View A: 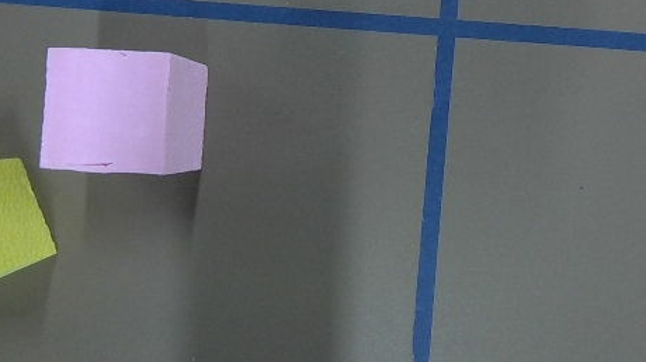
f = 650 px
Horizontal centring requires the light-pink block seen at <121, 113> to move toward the right.
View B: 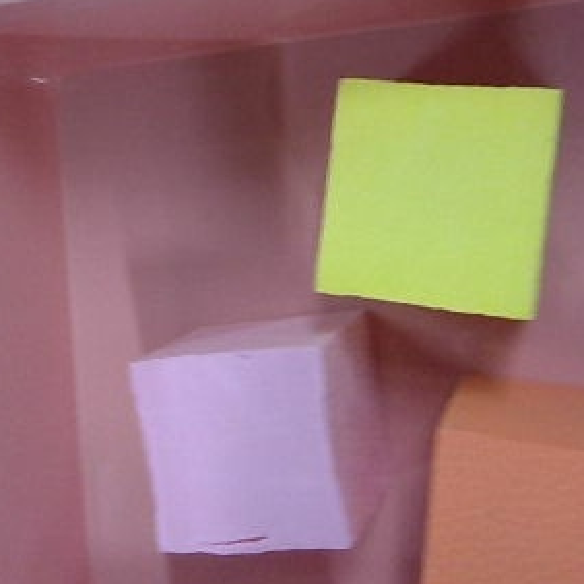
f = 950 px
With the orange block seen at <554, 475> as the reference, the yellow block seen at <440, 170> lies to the left in the picture.
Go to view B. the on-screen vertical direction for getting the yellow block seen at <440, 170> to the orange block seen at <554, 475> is down
